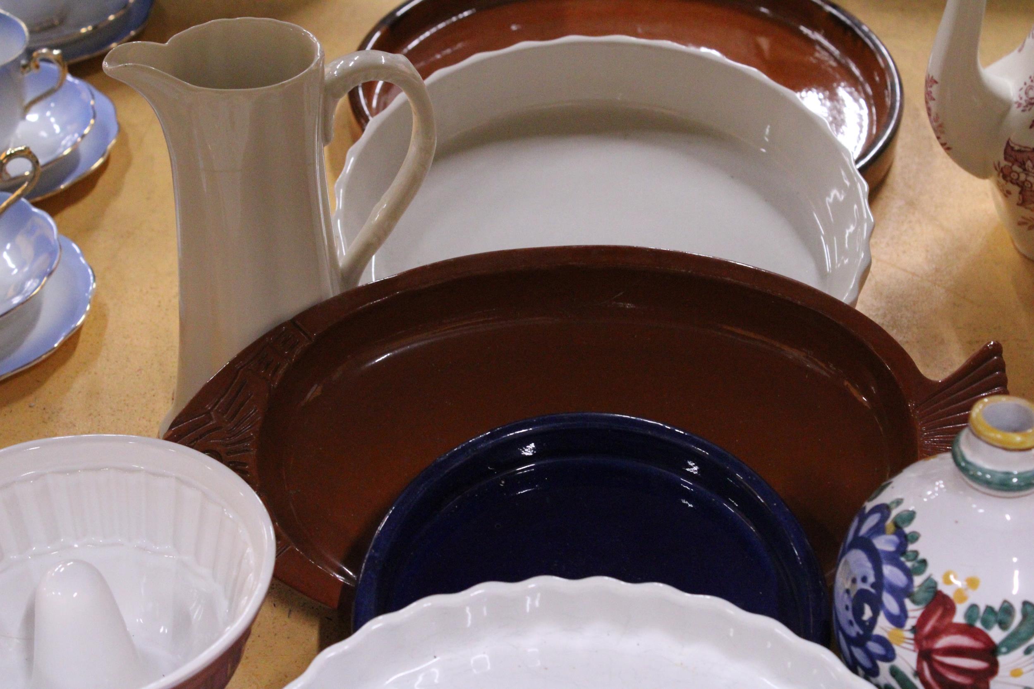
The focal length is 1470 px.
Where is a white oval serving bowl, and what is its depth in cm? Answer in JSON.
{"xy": [619, 164], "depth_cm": 98.4}
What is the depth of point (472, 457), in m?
0.694
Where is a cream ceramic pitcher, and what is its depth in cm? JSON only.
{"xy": [259, 174], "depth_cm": 71.9}
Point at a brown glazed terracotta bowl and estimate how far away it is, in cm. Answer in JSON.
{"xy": [569, 358], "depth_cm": 78.9}
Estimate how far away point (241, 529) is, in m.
0.631
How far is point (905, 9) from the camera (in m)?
1.262
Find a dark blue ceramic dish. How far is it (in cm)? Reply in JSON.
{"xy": [597, 520], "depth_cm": 69.7}
